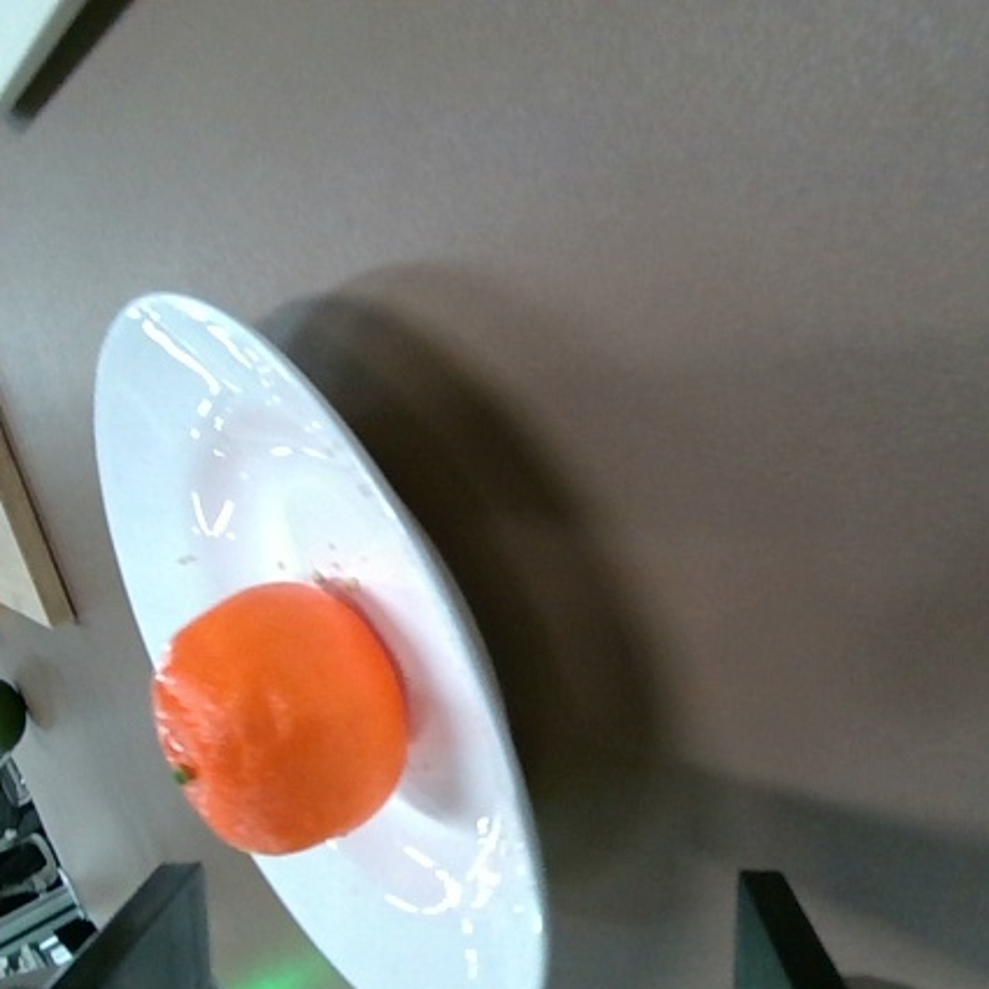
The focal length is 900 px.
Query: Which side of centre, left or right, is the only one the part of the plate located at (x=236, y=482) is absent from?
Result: right
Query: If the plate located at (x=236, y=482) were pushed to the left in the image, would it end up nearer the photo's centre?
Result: no
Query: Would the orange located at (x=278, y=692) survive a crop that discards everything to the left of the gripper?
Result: no
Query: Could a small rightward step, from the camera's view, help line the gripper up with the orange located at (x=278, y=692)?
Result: no
